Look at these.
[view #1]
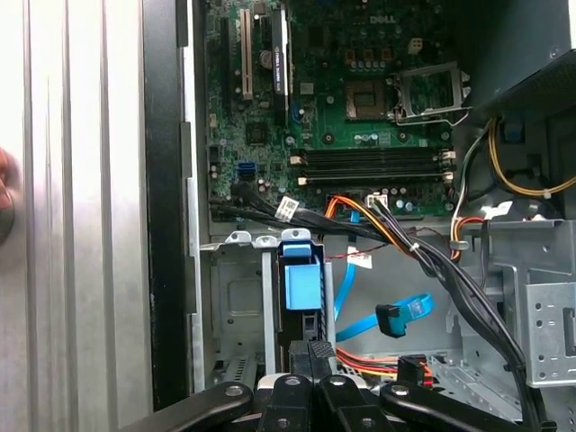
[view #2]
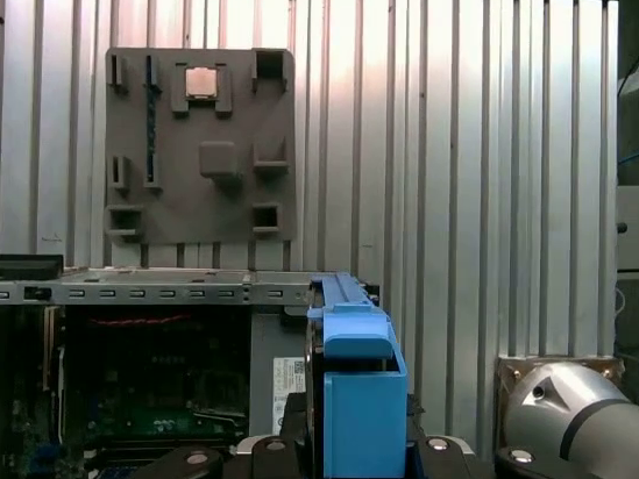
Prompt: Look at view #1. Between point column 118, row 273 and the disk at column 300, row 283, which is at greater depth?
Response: point column 118, row 273

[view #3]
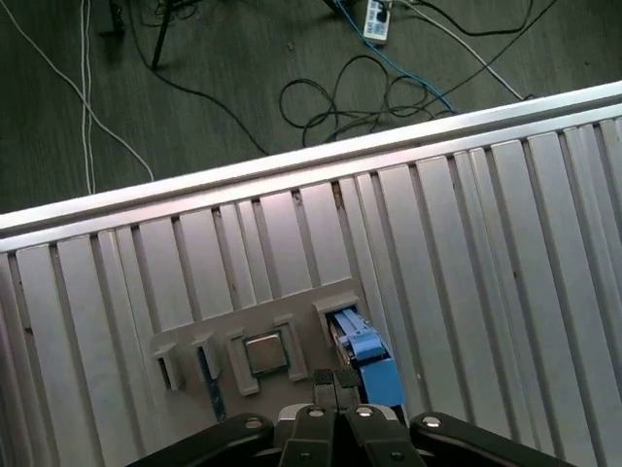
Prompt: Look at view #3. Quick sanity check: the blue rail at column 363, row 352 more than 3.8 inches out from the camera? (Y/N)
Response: Y

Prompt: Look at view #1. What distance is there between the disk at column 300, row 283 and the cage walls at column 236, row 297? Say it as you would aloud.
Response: seven inches

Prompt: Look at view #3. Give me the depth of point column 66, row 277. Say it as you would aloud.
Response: fifteen inches

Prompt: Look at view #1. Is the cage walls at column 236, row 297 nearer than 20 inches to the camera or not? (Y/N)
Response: Y

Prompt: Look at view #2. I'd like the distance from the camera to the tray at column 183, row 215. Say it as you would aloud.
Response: twenty inches

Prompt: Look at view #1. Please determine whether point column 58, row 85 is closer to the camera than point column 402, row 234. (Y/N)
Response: N

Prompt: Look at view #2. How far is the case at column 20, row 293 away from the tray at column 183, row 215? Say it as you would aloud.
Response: eight inches

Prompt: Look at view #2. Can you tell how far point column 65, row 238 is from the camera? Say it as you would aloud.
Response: twenty inches

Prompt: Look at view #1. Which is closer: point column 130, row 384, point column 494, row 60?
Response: point column 494, row 60

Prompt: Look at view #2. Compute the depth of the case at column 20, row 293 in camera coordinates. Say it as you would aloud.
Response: thirteen inches

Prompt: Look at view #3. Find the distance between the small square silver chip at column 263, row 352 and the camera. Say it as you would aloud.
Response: fourteen inches

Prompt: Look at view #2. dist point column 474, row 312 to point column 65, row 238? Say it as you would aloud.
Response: nineteen inches

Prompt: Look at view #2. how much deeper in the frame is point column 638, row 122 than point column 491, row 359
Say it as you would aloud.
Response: thirty-seven inches

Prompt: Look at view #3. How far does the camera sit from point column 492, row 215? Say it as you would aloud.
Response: fifteen inches

